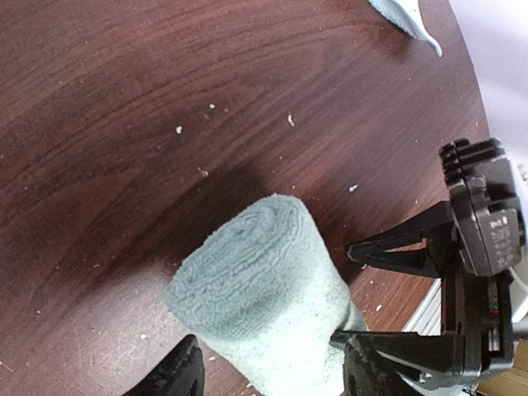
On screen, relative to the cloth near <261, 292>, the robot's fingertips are lower.
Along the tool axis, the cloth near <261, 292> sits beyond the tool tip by 2 centimeters.
